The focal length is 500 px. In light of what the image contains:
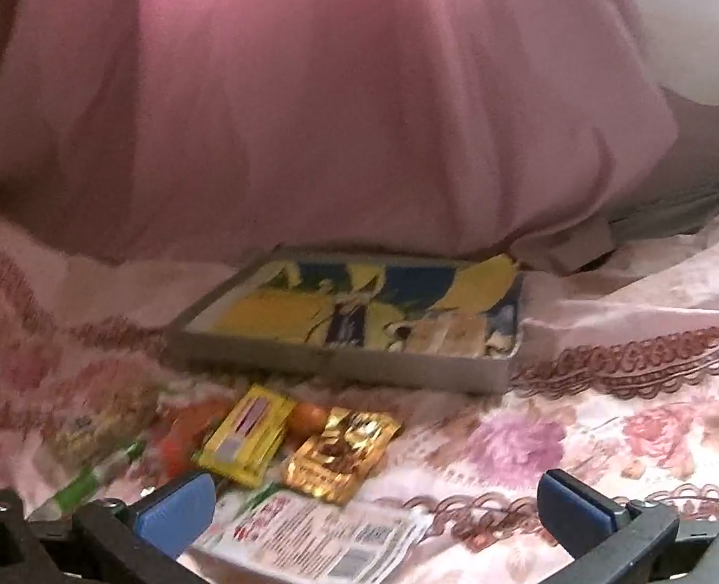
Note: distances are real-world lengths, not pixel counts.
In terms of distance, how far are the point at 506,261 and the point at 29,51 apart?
955 mm

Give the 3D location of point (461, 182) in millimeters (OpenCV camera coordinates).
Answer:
(141, -157, 684)

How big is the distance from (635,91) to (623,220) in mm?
230

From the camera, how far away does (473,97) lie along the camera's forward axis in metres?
0.641

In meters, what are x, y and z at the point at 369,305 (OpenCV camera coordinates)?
(0.012, 0.016, 0.603)

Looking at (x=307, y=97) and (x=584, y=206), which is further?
(x=307, y=97)

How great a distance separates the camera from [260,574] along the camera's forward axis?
0.272 metres

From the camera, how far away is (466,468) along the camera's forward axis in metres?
0.350

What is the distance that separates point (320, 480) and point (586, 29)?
65.0 centimetres

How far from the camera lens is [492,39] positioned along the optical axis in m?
0.612

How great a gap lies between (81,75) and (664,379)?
1091 mm

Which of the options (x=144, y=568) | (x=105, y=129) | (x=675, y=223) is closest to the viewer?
(x=144, y=568)

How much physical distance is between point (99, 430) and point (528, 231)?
610 millimetres

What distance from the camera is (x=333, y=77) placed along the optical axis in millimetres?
771

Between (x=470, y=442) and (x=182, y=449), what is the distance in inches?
9.19

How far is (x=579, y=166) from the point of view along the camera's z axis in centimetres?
62.2

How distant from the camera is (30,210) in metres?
0.960

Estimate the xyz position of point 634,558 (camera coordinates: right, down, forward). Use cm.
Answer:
(4.5, 4.2, 6.4)

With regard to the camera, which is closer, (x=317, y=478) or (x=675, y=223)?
(x=317, y=478)

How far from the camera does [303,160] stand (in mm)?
824

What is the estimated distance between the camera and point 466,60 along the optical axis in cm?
62.5

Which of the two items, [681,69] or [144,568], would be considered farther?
[681,69]

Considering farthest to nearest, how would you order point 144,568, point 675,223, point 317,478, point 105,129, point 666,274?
point 105,129 > point 675,223 > point 666,274 > point 317,478 > point 144,568
